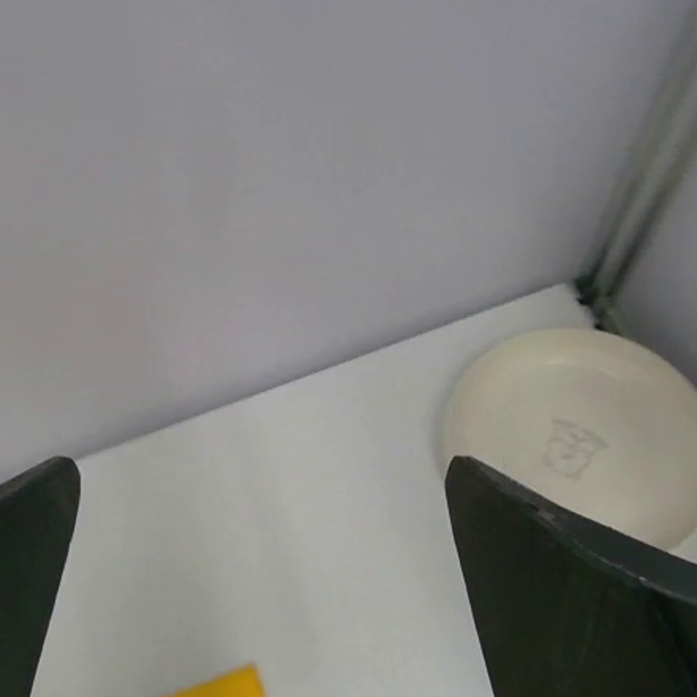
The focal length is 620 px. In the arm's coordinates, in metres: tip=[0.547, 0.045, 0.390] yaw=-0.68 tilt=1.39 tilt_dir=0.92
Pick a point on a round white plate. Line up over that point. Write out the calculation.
Round white plate: pixel (580, 414)
Where the gripper would land: (352, 647)
Error right in the image ≈ 0.201 m
Error up in the image ≈ 0.173 m
Image right, in the arm's axes = (cos(yaw), sin(yaw)) = (cos(-0.68), sin(-0.68)) = (0.778, -0.629)
Image up, in the arm's axes = (-sin(yaw), cos(yaw)) = (0.629, 0.778)
Move = error right × image right + error up × image up = 0.201 × (0.778, -0.629) + 0.173 × (0.629, 0.778) = (0.265, 0.008) m
New position = tip + move = (0.547, 0.045) + (0.265, 0.008) = (0.812, 0.053) m
Length of the move = √(0.265² + 0.008²) = 0.265 m
Lined up before the move (within 0.02 m)? 0.265 ≥ 0.02, so no
